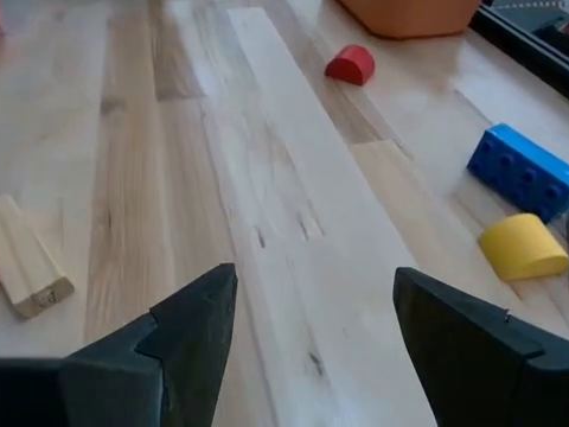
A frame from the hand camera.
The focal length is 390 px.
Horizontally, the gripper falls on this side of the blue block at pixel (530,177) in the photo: left
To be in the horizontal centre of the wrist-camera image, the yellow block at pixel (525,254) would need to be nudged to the left.
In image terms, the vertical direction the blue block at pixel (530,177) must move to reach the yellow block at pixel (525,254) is down.
